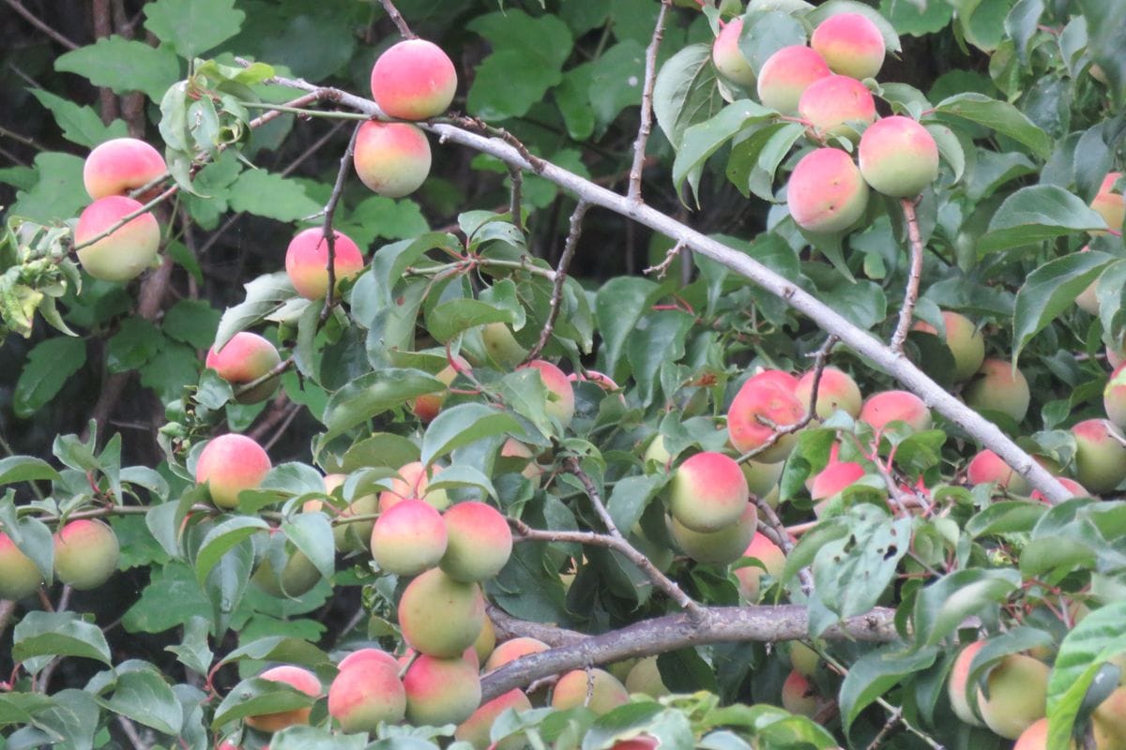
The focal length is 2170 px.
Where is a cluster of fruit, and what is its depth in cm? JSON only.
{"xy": [835, 116], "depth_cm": 74.7}
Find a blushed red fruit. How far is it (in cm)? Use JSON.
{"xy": [764, 413], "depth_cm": 79.0}
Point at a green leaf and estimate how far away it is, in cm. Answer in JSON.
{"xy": [1037, 218], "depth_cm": 75.7}
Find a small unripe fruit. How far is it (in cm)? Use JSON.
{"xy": [117, 243], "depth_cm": 76.9}
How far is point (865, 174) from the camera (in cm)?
73.4
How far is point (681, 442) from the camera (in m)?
0.786
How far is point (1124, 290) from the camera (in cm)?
74.5
